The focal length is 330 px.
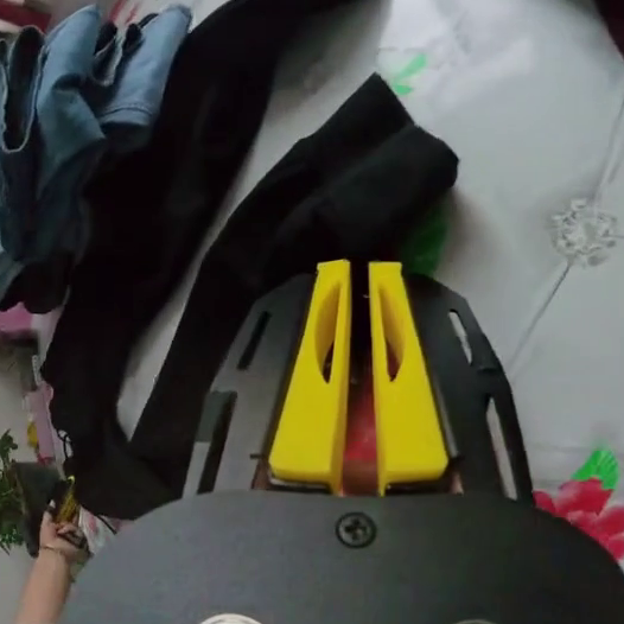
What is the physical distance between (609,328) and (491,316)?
2.51 inches

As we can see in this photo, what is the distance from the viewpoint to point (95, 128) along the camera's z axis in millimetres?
273

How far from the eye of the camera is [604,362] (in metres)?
0.126

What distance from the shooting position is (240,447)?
0.068 meters

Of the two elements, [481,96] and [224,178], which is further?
[224,178]

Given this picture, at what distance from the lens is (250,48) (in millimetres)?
237

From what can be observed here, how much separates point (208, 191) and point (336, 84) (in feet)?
0.499

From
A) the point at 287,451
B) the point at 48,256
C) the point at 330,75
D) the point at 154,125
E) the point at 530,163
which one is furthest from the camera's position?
the point at 48,256

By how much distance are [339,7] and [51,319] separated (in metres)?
1.030

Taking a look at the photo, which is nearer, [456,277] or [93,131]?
[456,277]

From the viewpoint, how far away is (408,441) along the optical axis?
0.213ft

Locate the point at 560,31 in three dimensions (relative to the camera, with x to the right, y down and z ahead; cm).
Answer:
(14.8, -16.5, 11.5)

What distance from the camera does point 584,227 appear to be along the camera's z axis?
0.128 meters

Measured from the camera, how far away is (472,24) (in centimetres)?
14.9

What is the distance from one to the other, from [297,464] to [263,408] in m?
0.016

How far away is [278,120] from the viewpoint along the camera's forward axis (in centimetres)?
25.4

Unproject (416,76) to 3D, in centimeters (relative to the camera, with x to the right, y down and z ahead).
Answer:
(6.8, -15.5, 17.7)

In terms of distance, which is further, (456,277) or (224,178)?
(224,178)

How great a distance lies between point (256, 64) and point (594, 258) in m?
0.307

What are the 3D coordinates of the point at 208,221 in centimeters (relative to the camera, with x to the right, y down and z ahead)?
(-10.3, -8.7, 31.0)

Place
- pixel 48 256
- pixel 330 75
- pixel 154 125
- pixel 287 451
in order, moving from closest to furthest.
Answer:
pixel 287 451
pixel 330 75
pixel 154 125
pixel 48 256

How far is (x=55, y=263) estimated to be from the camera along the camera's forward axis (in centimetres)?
59.3

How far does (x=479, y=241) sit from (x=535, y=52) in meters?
0.126
